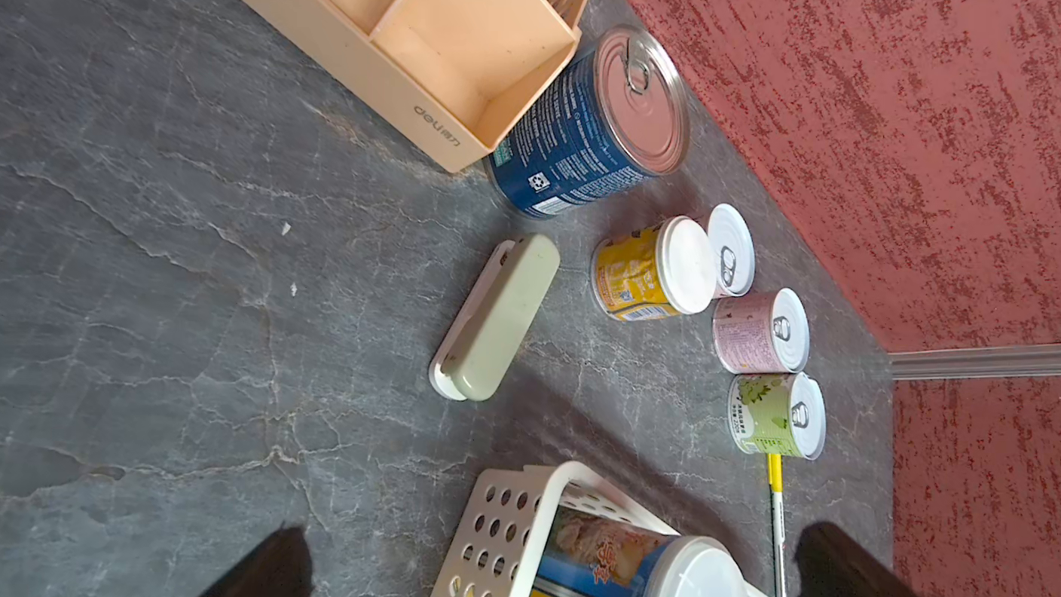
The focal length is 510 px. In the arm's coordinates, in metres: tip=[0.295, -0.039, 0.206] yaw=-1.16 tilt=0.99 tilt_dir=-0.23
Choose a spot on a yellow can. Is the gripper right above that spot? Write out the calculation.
Yellow can: pixel (656, 270)
Where the gripper would land: (268, 465)
Offset right in the image ~ 0.214 m
Offset up in the image ~ 0.110 m
Image right, in the arm's axes = (cos(yaw), sin(yaw)) = (cos(-1.16), sin(-1.16)) = (0.399, -0.917)
Image up, in the arm's axes = (-sin(yaw), cos(yaw)) = (0.917, 0.399)
Move = offset right * image right + offset up * image up = 0.214 * (0.399, -0.917) + 0.110 * (0.917, 0.399) = (0.186, -0.152) m
Goal = tip + move = (0.295, -0.039) + (0.186, -0.152) = (0.481, -0.191) m
Distance to move = sqrt(0.186**2 + (-0.152)**2) = 0.240 m
Lined up (within 0.02 m)? 0.240 >= 0.02, so no
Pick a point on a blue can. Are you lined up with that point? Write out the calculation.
Blue can: pixel (600, 132)
Where the gripper would land: (268, 465)
Offset right in the image ~ 0.115 m
Offset up in the image ~ 0.159 m
Image right, in the arm's axes = (cos(yaw), sin(yaw)) = (cos(-1.16), sin(-1.16)) = (0.399, -0.917)
Image up, in the arm's axes = (-sin(yaw), cos(yaw)) = (0.917, 0.399)
Move = offset right * image right + offset up * image up = 0.115 * (0.399, -0.917) + 0.159 * (0.917, 0.399) = (0.192, -0.042) m
Goal = tip + move = (0.295, -0.039) + (0.192, -0.042) = (0.487, -0.081) m
Distance to move = sqrt(0.192**2 + (-0.042)**2) = 0.197 m
Lined up (within 0.02 m)? 0.197 >= 0.02, so no
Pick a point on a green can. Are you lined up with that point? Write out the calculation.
Green can: pixel (777, 402)
Where the gripper would land: (268, 465)
Offset right in the image ~ 0.411 m
Offset up in the image ~ 0.028 m
Image right, in the arm's axes = (cos(yaw), sin(yaw)) = (cos(-1.16), sin(-1.16)) = (0.399, -0.917)
Image up, in the arm's axes = (-sin(yaw), cos(yaw)) = (0.917, 0.399)
Move = offset right * image right + offset up * image up = 0.411 * (0.399, -0.917) + 0.028 * (0.917, 0.399) = (0.190, -0.366) m
Goal = tip + move = (0.295, -0.039) + (0.190, -0.366) = (0.485, -0.405) m
Distance to move = sqrt(0.190**2 + (-0.366)**2) = 0.412 m
Lined up (within 0.02 m)? 0.412 >= 0.02, so no
